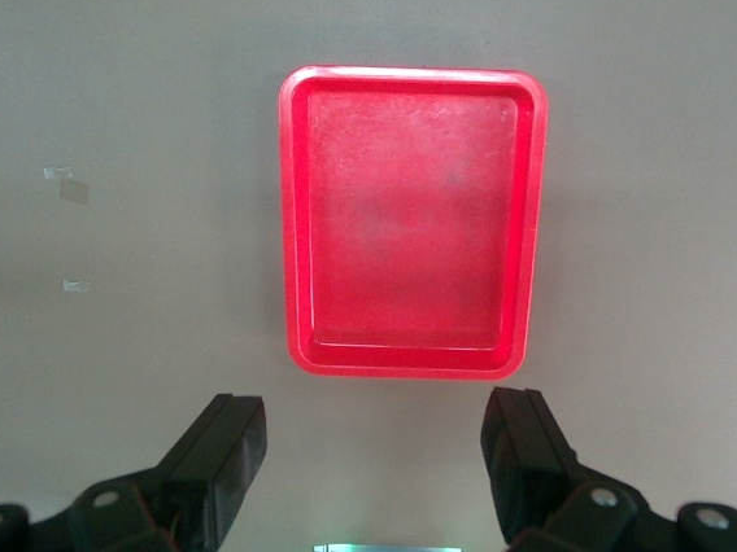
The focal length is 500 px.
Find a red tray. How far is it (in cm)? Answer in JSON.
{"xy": [295, 215], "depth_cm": 52.6}
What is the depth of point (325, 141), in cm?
53.0
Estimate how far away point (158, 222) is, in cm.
55.5
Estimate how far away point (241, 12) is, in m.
0.499
